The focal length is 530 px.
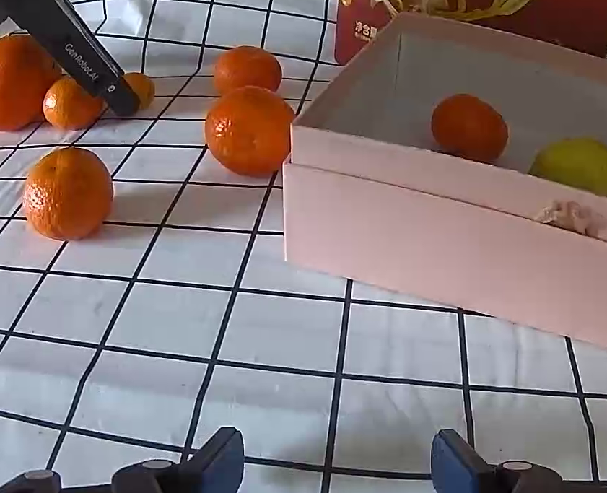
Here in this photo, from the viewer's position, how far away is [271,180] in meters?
0.29

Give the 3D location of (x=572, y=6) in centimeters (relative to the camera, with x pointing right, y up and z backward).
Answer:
(17.4, 16.5, -30.2)

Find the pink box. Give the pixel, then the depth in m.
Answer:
[510,260], 0.196 m

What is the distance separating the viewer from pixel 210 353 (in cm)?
20.3

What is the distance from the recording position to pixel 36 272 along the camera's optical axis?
24.0cm

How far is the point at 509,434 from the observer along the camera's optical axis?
173 millimetres

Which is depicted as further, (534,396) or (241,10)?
(241,10)

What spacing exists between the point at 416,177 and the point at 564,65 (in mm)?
203

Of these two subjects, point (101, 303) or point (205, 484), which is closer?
point (205, 484)

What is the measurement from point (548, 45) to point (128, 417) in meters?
0.33

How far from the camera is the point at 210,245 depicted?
0.830ft

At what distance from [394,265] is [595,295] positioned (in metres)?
0.08

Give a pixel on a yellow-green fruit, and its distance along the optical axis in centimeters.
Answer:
[593,173], 21.2 centimeters

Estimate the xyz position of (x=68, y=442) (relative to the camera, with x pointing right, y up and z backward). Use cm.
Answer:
(-8.5, -6.7, -17.0)

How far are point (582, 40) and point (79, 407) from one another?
1.184 ft

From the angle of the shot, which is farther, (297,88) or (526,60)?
(297,88)

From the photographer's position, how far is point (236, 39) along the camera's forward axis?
42.4 centimetres

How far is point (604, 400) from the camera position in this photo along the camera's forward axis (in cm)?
18.2

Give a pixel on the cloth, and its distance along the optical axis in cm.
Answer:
(68, 193), 23.9 cm

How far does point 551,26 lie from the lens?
315 mm
